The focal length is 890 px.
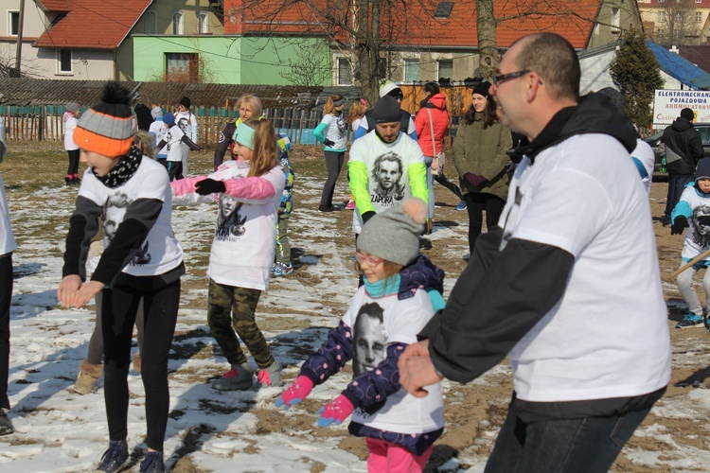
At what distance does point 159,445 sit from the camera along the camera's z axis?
4.54 metres

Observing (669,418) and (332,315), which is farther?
(332,315)

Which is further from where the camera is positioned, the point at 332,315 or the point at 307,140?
the point at 307,140

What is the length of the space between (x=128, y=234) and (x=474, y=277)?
80.7 inches

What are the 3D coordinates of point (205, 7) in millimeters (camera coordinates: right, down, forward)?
(-8945, -13773, 53188)

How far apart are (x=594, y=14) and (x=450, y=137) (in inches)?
667

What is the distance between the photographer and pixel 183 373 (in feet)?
21.0

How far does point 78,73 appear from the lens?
4950 centimetres

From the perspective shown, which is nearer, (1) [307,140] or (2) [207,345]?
(2) [207,345]

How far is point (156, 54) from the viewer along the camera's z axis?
4753 centimetres

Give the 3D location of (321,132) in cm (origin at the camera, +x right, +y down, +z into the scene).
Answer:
(-56, -171, 1466)

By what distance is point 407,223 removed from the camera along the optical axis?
12.4 feet

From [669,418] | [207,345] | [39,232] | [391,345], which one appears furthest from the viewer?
[39,232]

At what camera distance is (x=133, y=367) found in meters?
6.56

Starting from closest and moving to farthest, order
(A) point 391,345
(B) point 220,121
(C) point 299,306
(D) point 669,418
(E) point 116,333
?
(A) point 391,345 < (E) point 116,333 < (D) point 669,418 < (C) point 299,306 < (B) point 220,121

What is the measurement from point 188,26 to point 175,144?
39.0 m

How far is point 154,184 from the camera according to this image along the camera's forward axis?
4.43 m

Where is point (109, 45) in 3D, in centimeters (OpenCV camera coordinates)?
(-1331, -1033, 4803)

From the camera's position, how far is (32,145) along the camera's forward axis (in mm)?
30500

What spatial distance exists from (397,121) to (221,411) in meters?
2.80

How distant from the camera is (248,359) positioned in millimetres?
6871

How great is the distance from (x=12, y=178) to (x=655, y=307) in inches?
742

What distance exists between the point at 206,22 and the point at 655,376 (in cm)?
5387
